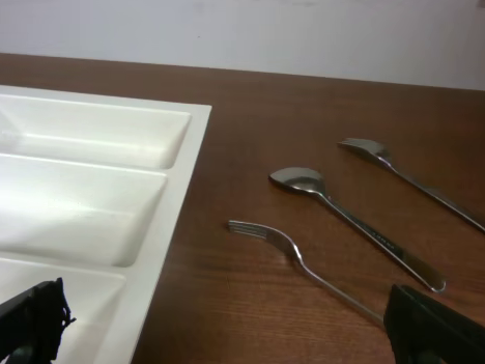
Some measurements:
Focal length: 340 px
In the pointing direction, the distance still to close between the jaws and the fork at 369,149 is 0.305 m.
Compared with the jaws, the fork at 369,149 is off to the right.
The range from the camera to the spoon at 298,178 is 0.355 m.
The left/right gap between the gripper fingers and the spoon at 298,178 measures 0.078 m to the right.
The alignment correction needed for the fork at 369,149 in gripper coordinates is 0.172 m to the right and 0.066 m down.
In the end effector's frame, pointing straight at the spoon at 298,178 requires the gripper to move down.
